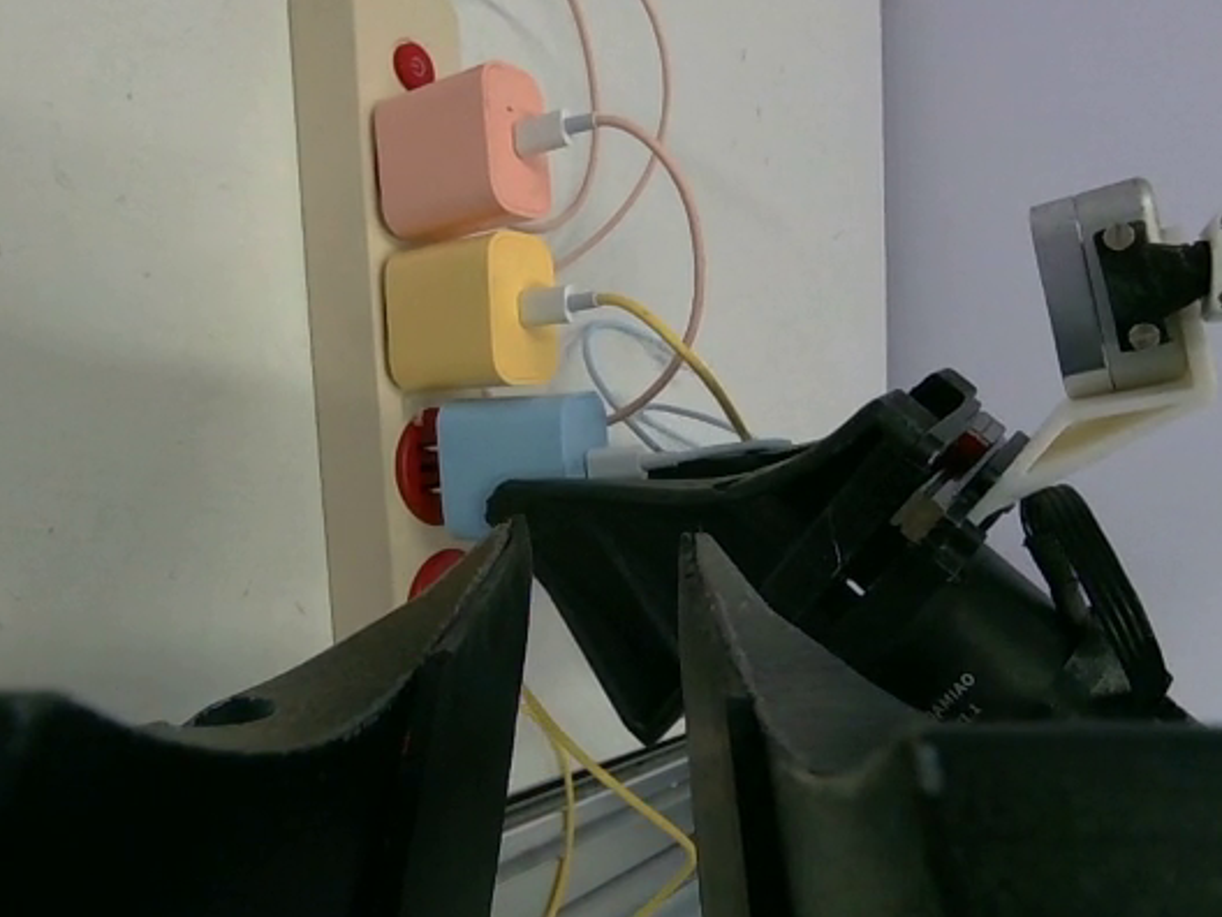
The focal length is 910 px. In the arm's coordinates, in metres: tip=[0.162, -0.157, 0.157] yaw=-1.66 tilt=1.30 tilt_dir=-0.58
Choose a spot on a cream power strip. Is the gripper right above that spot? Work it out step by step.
Cream power strip: at (357, 12)
Going straight down, the gripper lands at: (100, 545)
Error right in the picture ≈ 0.043 m
Error up in the picture ≈ 0.157 m
Picture right, in the arm's axes = (cos(yaw), sin(yaw)) = (cos(-1.66), sin(-1.66)) = (-0.089, -0.996)
Picture up, in the arm's axes = (-sin(yaw), cos(yaw)) = (0.996, -0.089)
Move = error right * picture right + error up * picture up = 0.043 * (-0.089, -0.996) + 0.157 * (0.996, -0.089) = (0.153, -0.057) m
New position = tip + move = (0.162, -0.157) + (0.153, -0.057) = (0.315, -0.214) m
Distance to move = sqrt(0.153^2 + (-0.057)^2) = 0.163 m
Lined up (within 0.02 m)? 0.163 >= 0.02, so no
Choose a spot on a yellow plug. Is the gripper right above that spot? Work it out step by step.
Yellow plug: at (454, 332)
Going straight down, the gripper lands at: (100, 545)
Error right in the picture ≈ 0.058 m
Error up in the picture ≈ 0.060 m
Picture right, in the arm's axes = (cos(yaw), sin(yaw)) = (cos(-1.66), sin(-1.66)) = (-0.089, -0.996)
Picture up, in the arm's axes = (-sin(yaw), cos(yaw)) = (0.996, -0.089)
Move = error right * picture right + error up * picture up = 0.058 * (-0.089, -0.996) + 0.060 * (0.996, -0.089) = (0.055, -0.063) m
New position = tip + move = (0.162, -0.157) + (0.055, -0.063) = (0.217, -0.220) m
Distance to move = sqrt(0.055^2 + (-0.063)^2) = 0.084 m
Lined up (within 0.02 m)? 0.084 >= 0.02, so no
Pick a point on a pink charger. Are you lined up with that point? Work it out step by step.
Pink charger: at (454, 179)
Going straight down, the gripper lands at: (100, 545)
Error right in the picture ≈ 0.053 m
Error up in the picture ≈ 0.102 m
Picture right, in the arm's axes = (cos(yaw), sin(yaw)) = (cos(-1.66), sin(-1.66)) = (-0.089, -0.996)
Picture up, in the arm's axes = (-sin(yaw), cos(yaw)) = (0.996, -0.089)
Move = error right * picture right + error up * picture up = 0.053 * (-0.089, -0.996) + 0.102 * (0.996, -0.089) = (0.097, -0.062) m
New position = tip + move = (0.162, -0.157) + (0.097, -0.062) = (0.259, -0.219) m
Distance to move = sqrt(0.097^2 + (-0.062)^2) = 0.115 m
Lined up (within 0.02 m)? 0.115 >= 0.02, so no
